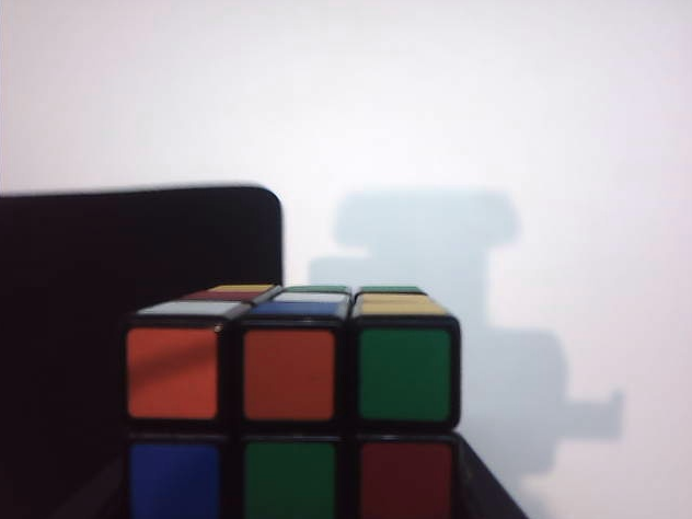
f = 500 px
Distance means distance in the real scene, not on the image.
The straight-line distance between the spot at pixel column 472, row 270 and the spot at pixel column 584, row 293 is 5.1 centimeters.
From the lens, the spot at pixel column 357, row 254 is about 23.9 centimeters away.
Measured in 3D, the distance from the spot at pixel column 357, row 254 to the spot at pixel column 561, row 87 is 12.7 centimeters.
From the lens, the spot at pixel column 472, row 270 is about 23.4 centimeters away.
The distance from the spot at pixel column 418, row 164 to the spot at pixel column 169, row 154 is 12.4 centimeters.
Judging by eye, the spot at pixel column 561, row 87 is 23.9 centimeters from the camera.
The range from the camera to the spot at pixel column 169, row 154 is 25.1 centimeters.
